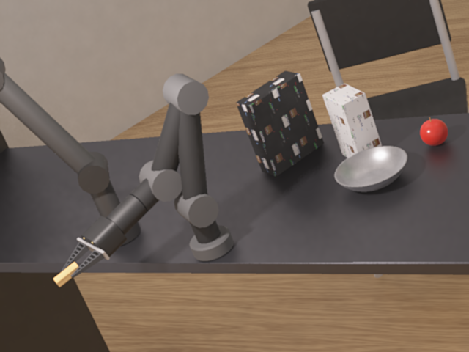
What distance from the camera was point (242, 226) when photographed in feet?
8.355

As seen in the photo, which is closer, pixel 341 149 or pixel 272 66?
pixel 341 149

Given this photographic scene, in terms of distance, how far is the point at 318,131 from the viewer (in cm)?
273.9

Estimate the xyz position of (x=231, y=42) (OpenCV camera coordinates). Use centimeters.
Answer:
(-1.7, -68.3, 583.0)

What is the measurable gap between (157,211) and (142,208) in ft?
1.131

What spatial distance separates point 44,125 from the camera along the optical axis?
2524 mm

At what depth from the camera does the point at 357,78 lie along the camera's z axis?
5.183m

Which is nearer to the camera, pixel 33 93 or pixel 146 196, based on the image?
pixel 146 196

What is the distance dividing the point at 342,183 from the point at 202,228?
1.073 ft

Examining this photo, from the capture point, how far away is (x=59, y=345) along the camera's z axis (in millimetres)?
3610

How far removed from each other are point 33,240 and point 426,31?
5.157 ft

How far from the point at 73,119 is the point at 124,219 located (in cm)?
310.2

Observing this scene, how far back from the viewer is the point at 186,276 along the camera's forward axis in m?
4.205

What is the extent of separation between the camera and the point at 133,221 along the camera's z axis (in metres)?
2.398

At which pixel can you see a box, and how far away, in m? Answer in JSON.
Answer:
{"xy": [280, 122], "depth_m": 2.667}

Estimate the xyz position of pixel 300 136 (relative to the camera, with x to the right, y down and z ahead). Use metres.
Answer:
(0.158, -0.095, 2.710)

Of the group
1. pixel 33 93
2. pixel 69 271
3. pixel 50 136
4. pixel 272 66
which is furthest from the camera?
pixel 272 66

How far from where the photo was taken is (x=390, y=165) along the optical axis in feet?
8.324
